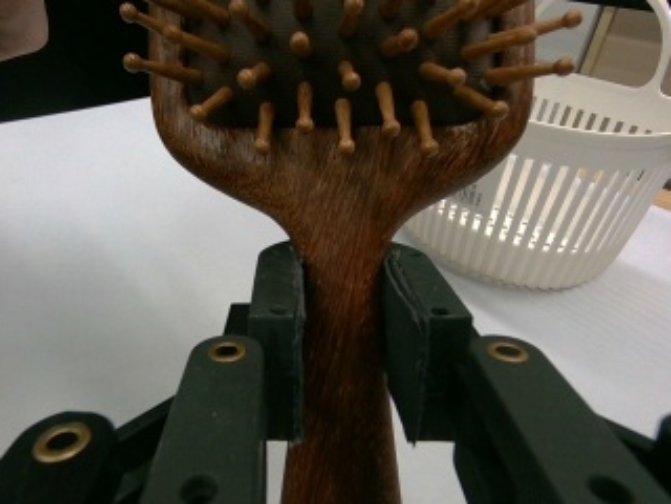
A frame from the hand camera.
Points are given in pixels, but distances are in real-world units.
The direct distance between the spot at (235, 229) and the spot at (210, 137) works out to 9.2 inches.
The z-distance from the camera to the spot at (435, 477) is 7.2 inches.
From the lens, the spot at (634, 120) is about 11.2 inches away.
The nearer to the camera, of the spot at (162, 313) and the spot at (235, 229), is the spot at (162, 313).
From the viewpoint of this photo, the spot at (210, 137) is 3.3 inches away.
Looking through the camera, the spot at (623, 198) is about 9.8 inches away.
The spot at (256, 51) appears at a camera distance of 3.2 inches.
